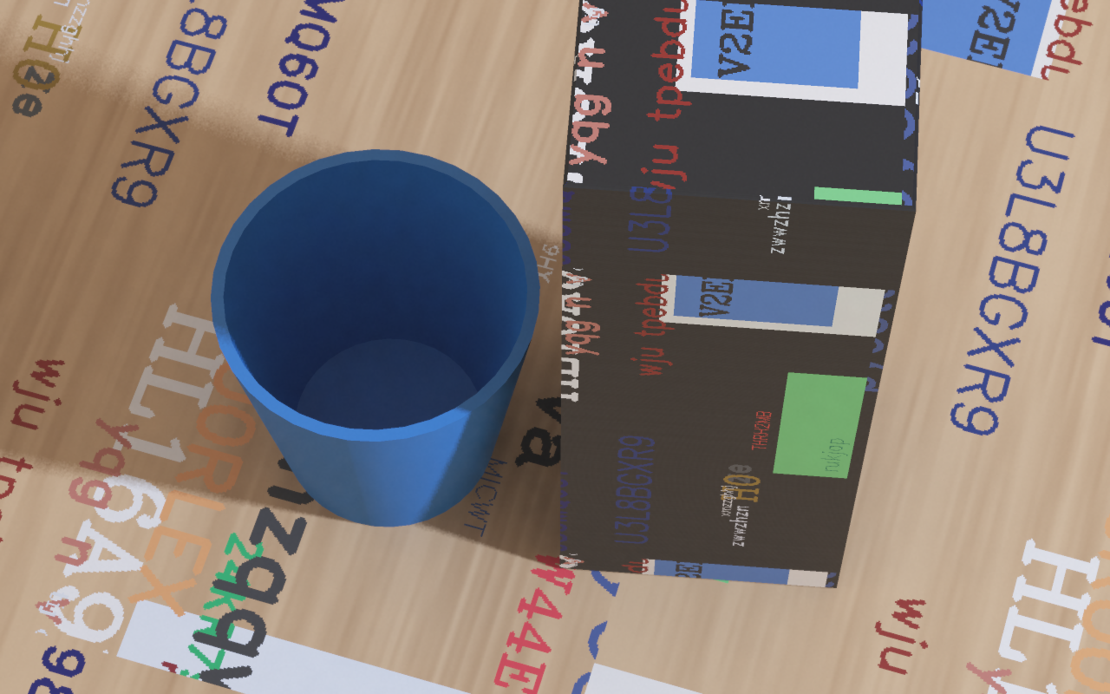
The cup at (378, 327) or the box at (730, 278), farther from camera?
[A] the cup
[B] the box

A

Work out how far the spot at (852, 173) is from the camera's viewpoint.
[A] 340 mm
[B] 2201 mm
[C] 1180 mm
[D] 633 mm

D

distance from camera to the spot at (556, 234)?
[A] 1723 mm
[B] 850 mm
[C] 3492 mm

B

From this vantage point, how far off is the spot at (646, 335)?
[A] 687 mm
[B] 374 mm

A

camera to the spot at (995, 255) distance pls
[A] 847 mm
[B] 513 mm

A

